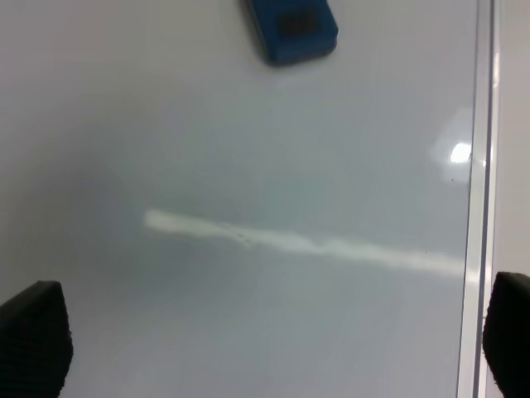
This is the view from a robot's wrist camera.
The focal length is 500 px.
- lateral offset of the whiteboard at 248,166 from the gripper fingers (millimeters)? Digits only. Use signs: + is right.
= -14
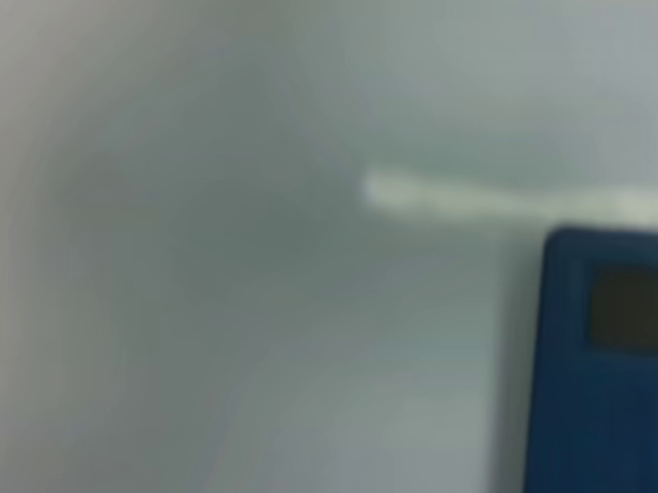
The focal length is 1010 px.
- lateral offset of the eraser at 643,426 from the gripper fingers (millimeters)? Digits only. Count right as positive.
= 62
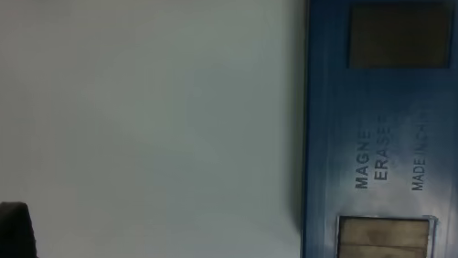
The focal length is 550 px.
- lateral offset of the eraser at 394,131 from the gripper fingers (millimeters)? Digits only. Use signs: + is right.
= 42
